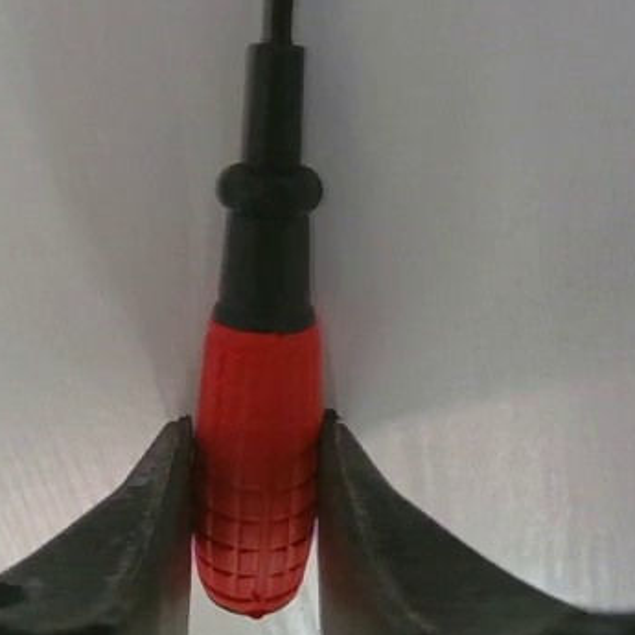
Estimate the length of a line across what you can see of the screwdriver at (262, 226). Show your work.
Physical span ≈ 10.3 cm
Edge pixels: (255, 617), (266, 6)
Span in pixels = √((266 − 255)² + (617 − 6)²) = 611 px
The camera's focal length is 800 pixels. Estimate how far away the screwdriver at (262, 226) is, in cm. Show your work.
Distance from the camera = focal length × physical span / span in pixels = 800 × 10.3 / 611 = 13.5 cm
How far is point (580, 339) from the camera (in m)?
0.145
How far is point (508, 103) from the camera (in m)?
0.129
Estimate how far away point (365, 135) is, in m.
0.133
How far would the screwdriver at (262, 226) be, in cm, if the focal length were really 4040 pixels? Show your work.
Distance from the camera = focal length × physical span / span in pixels = 4040 × 10.3 / 611 = 68.1 cm
